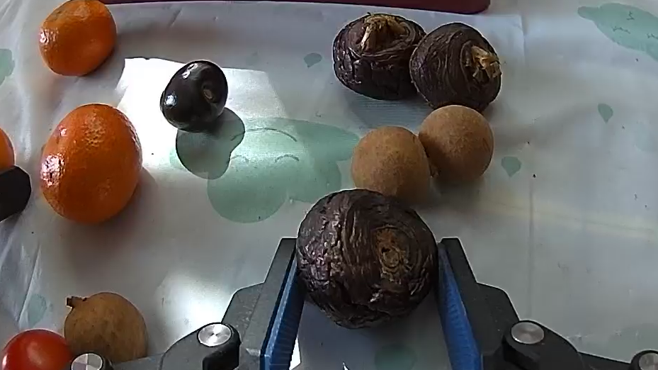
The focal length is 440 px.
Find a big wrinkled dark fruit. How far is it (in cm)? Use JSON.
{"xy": [455, 66], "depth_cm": 14.3}
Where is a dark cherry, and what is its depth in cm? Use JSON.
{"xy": [195, 96], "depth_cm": 14.6}
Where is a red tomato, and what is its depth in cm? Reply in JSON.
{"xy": [34, 358], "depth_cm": 8.5}
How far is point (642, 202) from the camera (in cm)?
13.6
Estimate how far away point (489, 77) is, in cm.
14.5
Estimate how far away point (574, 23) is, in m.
0.193
